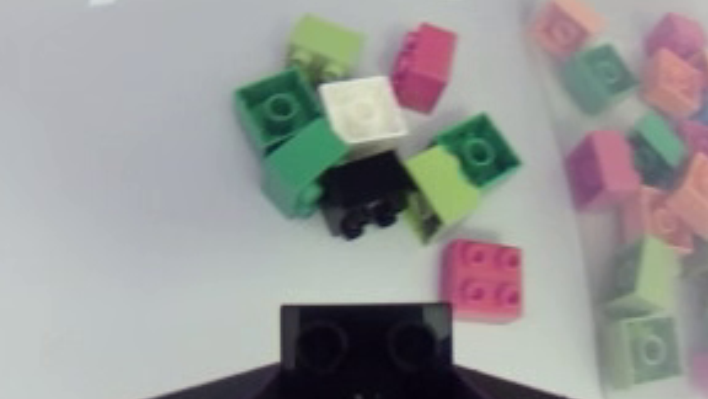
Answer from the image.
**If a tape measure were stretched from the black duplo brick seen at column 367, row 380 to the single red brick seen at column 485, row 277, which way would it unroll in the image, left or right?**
Right

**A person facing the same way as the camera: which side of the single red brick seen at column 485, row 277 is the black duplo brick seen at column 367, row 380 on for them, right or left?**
Left

